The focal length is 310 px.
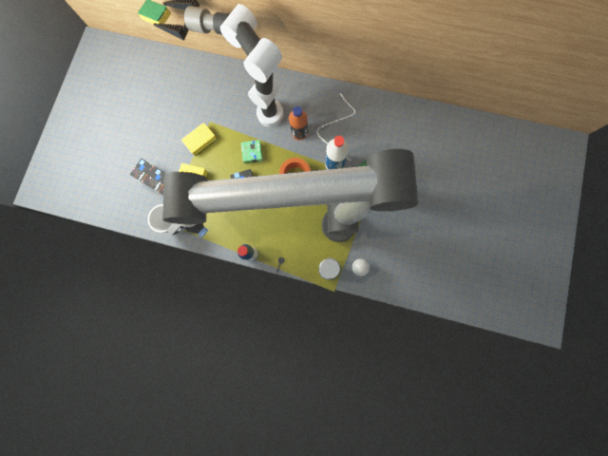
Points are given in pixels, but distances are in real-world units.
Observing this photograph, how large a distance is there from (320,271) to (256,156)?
1.544 ft

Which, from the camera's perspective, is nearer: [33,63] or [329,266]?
[329,266]

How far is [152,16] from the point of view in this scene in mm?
957

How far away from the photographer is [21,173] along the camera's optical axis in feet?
3.77

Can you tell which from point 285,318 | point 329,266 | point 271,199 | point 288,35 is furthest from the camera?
point 285,318

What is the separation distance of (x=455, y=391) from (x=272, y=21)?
6.449 ft

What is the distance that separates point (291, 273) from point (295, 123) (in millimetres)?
502

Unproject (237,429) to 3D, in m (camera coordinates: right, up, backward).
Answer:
(-0.367, -1.122, -1.739)

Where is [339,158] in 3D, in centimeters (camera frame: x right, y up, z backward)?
(11.2, 21.9, -98.1)

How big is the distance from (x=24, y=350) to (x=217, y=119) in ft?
6.15

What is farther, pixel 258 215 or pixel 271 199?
pixel 258 215

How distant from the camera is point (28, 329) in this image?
6.138 ft

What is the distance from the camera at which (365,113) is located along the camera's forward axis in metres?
1.15

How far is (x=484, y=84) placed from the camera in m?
1.02

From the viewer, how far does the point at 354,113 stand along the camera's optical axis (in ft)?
3.77

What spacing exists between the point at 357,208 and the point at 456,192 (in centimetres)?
55.9

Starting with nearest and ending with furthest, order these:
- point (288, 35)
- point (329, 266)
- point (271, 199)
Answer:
point (271, 199)
point (329, 266)
point (288, 35)

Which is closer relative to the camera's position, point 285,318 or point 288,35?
point 288,35

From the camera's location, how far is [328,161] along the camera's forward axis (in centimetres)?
104.5

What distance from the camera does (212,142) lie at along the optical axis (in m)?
1.15

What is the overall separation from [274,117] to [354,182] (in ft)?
2.16

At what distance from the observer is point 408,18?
856mm

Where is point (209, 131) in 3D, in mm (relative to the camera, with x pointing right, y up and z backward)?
(-340, 346, -1124)
